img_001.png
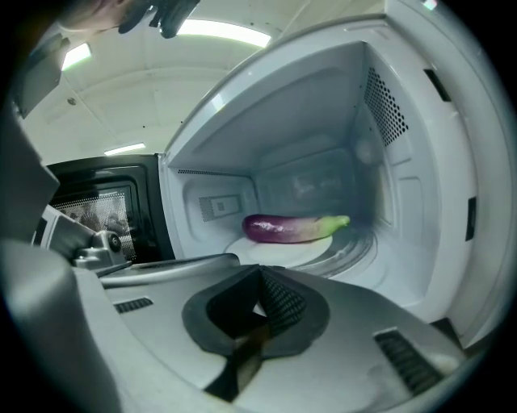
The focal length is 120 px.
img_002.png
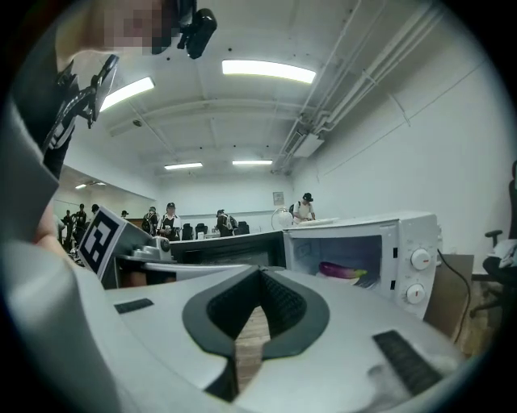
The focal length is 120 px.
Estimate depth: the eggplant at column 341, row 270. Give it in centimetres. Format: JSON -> {"value_cm": 32.9}
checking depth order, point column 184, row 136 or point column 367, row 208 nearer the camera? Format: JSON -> {"value": "point column 367, row 208"}
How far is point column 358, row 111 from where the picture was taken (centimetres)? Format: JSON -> {"value_cm": 162.3}
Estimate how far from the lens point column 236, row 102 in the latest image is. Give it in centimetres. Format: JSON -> {"value_cm": 204.5}
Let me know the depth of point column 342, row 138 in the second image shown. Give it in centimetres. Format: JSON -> {"value_cm": 223.1}
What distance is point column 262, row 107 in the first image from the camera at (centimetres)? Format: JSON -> {"value_cm": 9.9}
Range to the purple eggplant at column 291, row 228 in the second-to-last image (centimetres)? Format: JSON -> {"value_cm": 15.6}
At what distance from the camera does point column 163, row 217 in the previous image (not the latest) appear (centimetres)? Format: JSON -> {"value_cm": 16.8}
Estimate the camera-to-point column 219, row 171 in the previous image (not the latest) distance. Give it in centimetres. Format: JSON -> {"value_cm": 26.8}
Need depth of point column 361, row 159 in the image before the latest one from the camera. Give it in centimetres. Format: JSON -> {"value_cm": 14.8}
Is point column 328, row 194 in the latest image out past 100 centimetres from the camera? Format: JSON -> {"value": true}
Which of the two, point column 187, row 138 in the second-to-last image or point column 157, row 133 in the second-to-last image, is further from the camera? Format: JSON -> {"value": "point column 157, row 133 in the second-to-last image"}
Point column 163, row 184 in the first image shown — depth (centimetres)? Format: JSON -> {"value_cm": 17.1}
